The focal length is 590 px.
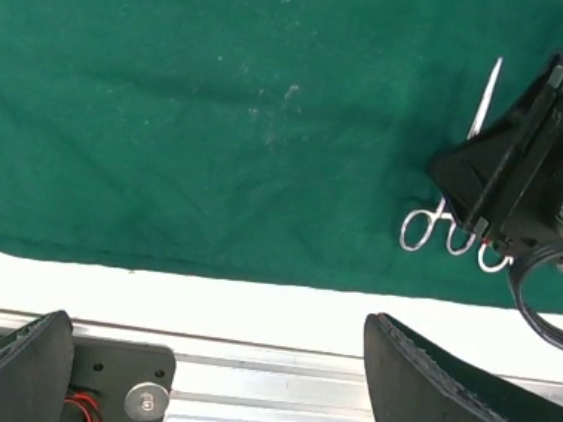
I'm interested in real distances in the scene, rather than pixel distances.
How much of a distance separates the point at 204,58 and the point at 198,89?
0.056ft

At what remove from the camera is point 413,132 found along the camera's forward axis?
0.378 meters

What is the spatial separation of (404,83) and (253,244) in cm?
13.5

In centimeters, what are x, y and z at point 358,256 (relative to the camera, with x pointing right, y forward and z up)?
(5.1, 39.1, -3.0)

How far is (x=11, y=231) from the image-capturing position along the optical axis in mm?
320

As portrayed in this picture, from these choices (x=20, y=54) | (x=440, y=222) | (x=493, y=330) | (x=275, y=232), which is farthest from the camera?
(x=493, y=330)

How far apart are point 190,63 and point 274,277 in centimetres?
14.2

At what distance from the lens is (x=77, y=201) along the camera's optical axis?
327 millimetres

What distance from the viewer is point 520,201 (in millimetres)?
290

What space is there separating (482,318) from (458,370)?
1.186 feet

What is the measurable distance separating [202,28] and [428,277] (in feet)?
0.731

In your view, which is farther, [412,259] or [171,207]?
[412,259]

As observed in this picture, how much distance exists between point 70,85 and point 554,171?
0.247 metres

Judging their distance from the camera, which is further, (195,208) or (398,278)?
(398,278)

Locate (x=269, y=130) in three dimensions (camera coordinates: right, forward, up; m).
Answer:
(-0.008, 0.350, 0.047)

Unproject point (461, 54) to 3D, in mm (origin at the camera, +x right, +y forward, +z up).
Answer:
(109, 373, 95)

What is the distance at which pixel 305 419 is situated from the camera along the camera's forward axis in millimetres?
422

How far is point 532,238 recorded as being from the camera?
0.999 feet

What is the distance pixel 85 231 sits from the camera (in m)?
0.333

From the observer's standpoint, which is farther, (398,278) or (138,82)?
(398,278)

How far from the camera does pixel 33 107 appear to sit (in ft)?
1.010

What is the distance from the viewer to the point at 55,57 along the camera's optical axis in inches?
12.02

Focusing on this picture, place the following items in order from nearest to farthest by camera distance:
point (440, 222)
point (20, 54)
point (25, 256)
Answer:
point (20, 54)
point (25, 256)
point (440, 222)
